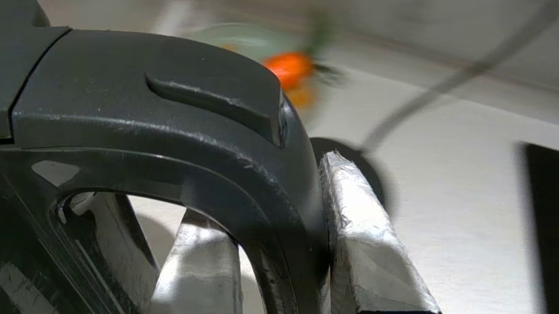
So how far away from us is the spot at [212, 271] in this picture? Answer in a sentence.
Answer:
Its depth is about 88 mm.
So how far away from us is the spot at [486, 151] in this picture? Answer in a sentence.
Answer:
Its depth is about 570 mm.
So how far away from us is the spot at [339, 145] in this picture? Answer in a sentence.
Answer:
Its depth is about 531 mm.
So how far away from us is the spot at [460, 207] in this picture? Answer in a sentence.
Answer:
Its depth is about 511 mm.
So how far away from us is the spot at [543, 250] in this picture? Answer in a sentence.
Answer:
Its depth is about 492 mm.
